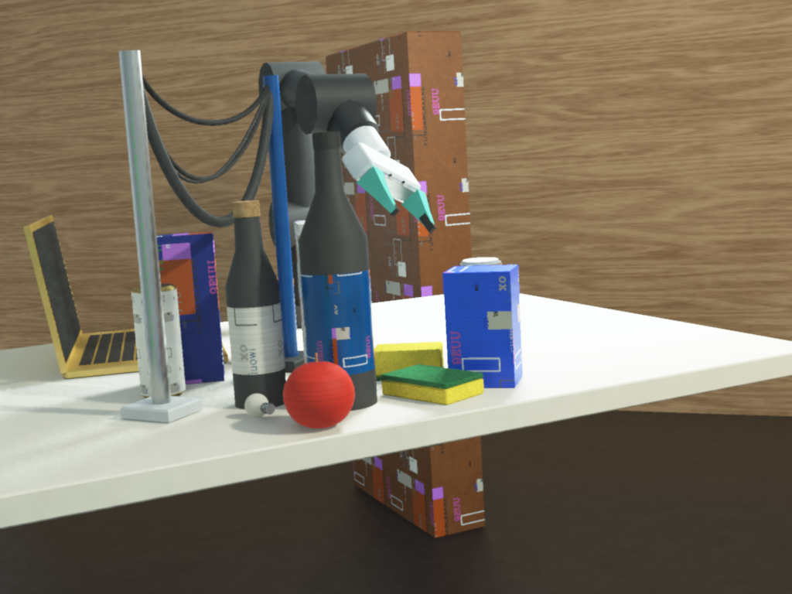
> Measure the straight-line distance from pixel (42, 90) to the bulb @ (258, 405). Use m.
My estimate is 4.81 meters.
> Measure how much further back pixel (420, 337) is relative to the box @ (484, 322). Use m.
Just about 0.36 meters.
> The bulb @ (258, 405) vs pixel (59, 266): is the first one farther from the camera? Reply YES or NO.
NO
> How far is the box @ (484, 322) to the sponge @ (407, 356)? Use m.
Close to 0.12 meters.
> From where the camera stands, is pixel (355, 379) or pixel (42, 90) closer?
Pixel (355, 379) is in front.
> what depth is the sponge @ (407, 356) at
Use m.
About 1.25 meters.
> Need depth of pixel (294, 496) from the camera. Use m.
Pixel (294, 496) sits about 3.67 meters away.
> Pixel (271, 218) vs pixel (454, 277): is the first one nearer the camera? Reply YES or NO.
NO
